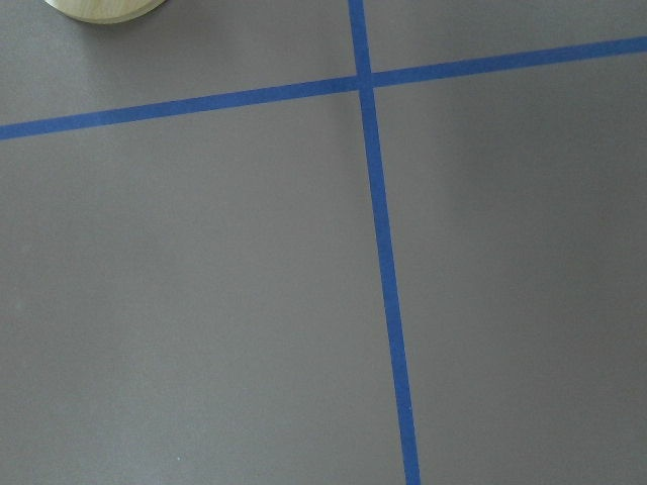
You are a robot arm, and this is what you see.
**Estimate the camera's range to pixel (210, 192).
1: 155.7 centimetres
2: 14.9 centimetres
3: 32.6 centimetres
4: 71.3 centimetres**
3

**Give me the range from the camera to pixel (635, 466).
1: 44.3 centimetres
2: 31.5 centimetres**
2

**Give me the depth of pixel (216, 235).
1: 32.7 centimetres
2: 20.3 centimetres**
1

